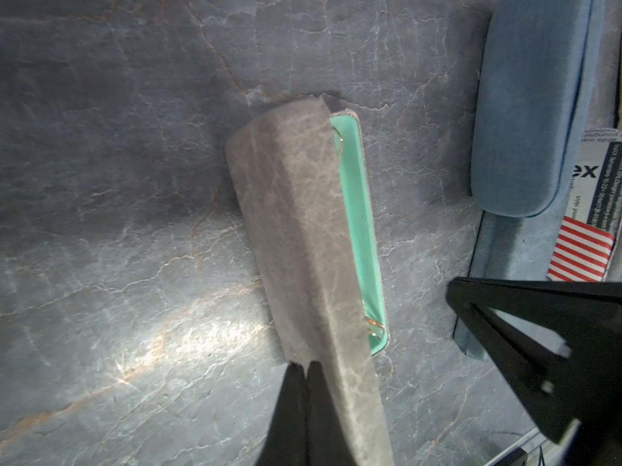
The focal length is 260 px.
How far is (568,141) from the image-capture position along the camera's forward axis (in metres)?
0.18

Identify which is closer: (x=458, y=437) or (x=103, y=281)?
(x=103, y=281)

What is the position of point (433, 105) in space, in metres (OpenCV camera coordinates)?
(0.091, -0.090, 0.201)

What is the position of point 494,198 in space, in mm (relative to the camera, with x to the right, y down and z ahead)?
(145, -26, 216)

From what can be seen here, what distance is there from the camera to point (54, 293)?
0.382ft

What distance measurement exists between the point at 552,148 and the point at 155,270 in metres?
0.25

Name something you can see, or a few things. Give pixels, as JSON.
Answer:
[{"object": "lid", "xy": [296, 226]}]

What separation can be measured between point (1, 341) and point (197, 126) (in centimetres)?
12.8

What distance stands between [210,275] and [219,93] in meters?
0.09

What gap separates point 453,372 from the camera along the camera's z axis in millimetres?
282

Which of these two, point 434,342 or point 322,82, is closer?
point 322,82

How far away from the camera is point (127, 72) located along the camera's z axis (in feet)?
0.38

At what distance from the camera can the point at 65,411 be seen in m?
0.13

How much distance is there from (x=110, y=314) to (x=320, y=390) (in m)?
0.12

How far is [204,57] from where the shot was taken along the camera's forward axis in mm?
127

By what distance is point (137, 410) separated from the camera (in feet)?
0.47

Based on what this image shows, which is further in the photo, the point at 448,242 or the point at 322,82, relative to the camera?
the point at 448,242

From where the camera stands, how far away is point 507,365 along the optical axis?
0.13 metres
